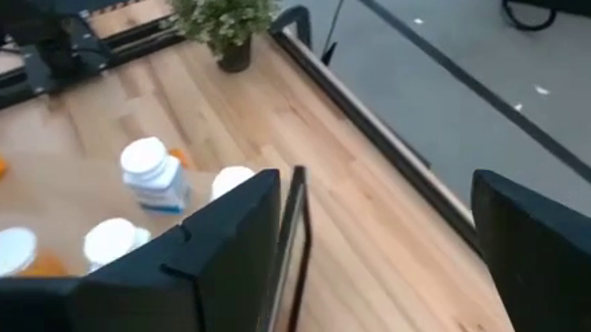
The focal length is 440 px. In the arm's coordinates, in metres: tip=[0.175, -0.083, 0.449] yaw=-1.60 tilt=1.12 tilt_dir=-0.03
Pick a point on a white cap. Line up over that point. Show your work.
White cap: pixel (6, 253)
Going straight down, the gripper lands: below the image
Gap right in the image: about -0.287 m
Gap up in the image: about 0.096 m
Image right, in the arm's axes = (cos(yaw), sin(yaw)) = (cos(-1.60), sin(-1.60)) = (-0.029, -1.000)
Image up, in the arm's axes = (-sin(yaw), cos(yaw)) = (1.000, -0.029)
Move = gap right * image right + gap up * image up = -0.287 * (-0.029, -1.000) + 0.096 * (1.000, -0.029) = (0.104, 0.284) m
Goal = tip + move = (0.175, -0.083) + (0.104, 0.284) = (0.279, 0.201) m
Distance to move = sqrt(0.104^2 + 0.284^2) = 0.302 m
Lined up already (within 0.02 m)? 0.302 >= 0.02, so no
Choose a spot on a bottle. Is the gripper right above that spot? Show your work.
Bottle: pixel (151, 168)
Going straight down, the gripper lands: below the image
Gap right in the image: about -0.184 m
Gap up in the image: about 0.174 m
Image right, in the arm's axes = (cos(yaw), sin(yaw)) = (cos(-1.60), sin(-1.60)) = (-0.029, -1.000)
Image up, in the arm's axes = (-sin(yaw), cos(yaw)) = (1.000, -0.029)
Move = gap right * image right + gap up * image up = -0.184 * (-0.029, -1.000) + 0.174 * (1.000, -0.029) = (0.179, 0.179) m
Goal = tip + move = (0.175, -0.083) + (0.179, 0.179) = (0.354, 0.096) m
Distance to move = sqrt(0.179^2 + 0.179^2) = 0.253 m
Lined up (within 0.02 m)? 0.253 >= 0.02, so no
